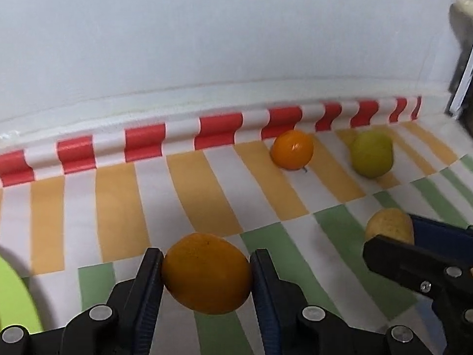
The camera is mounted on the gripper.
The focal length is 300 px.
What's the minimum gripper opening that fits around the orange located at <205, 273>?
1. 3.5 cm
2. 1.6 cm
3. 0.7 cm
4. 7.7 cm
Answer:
1
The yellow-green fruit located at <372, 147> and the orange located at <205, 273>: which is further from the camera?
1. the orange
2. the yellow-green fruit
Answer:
2
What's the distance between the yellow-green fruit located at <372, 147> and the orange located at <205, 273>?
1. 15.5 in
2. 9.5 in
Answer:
2
